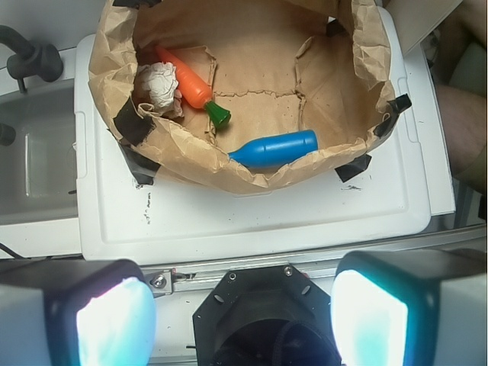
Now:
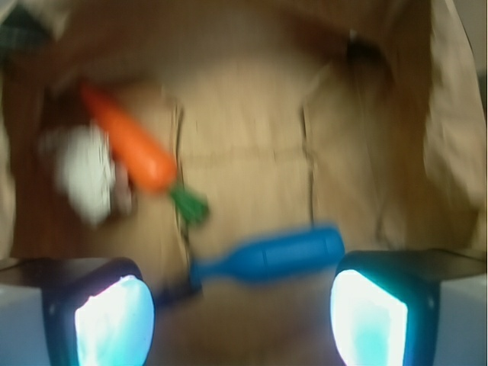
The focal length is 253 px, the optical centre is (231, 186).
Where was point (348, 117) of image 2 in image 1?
[326, 73]
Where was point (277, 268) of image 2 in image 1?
[273, 156]
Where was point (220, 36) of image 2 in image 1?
[244, 21]
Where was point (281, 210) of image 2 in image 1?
[279, 131]
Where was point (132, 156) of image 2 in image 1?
[185, 84]
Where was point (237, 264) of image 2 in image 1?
[246, 154]
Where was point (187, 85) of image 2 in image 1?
[221, 51]
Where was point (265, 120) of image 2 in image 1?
[271, 73]
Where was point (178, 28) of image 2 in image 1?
[218, 15]
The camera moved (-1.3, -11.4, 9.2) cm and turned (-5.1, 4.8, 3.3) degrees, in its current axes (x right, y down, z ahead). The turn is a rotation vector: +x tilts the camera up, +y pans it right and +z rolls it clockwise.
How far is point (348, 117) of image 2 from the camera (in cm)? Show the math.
Same point in image 1: (326, 73)
Lens distortion: small
Corrected for the turn = (326, 73) rotated by (5.1, -4.8, -3.3) degrees = (299, 43)
Shift in y = 43 - 117 = -74 px
Pixels from centre = 43 - 186 = -143 px
Depth = (focal length × move down - pixels from centre × move ahead) / shift = (253 × (-11.4) - (-143) × 9.2) / (-74) = (-2884.2 - (-1315.6)) / (-74) = -1568.6 / (-74) = 21.2 cm
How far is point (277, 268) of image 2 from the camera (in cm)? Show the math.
Same point in image 1: (273, 156)
Lens distortion: small
Corrected for the turn = (273, 156) rotated by (5.1, -4.8, -3.3) degrees = (249, 131)
Shift in y = 131 - 268 = -137 px
Pixels from centre = 131 - 186 = -55 px
Depth = (focal length × move down - pixels from centre × move ahead) / shift = (253 × (-11.4) - (-55) × 9.2) / (-137) = (-2884.2 - (-506)) / (-137) = -2378.2 / (-137) = 17.4 cm
